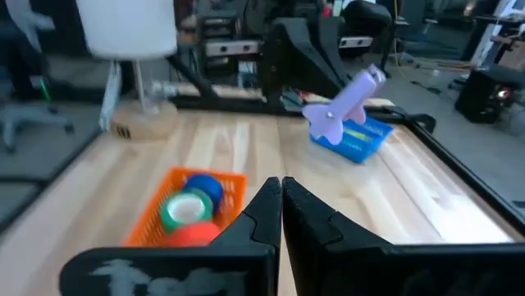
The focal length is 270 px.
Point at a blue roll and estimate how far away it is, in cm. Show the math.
Pixel: (201, 181)
Edges: (190, 177), (220, 201)
Size in pixels = √((220 - 190)² + (201 - 177)²) = 38 px
Real size ≈ 5.2 cm
Depth = focal length · real size / size in pixels = 270 · 5.2 / 38 = 36.9 cm
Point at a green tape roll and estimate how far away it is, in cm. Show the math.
Pixel: (186, 209)
Edges: (161, 217), (211, 200)
Size in pixels = √((211 - 161)² + (217 - 200)²) = 53 px
Real size ≈ 6.1 cm
Depth = focal length · real size / size in pixels = 270 · 6.1 / 53 = 31.1 cm
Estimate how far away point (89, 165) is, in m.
0.457
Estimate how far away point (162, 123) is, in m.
0.550
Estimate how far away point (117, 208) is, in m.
0.381
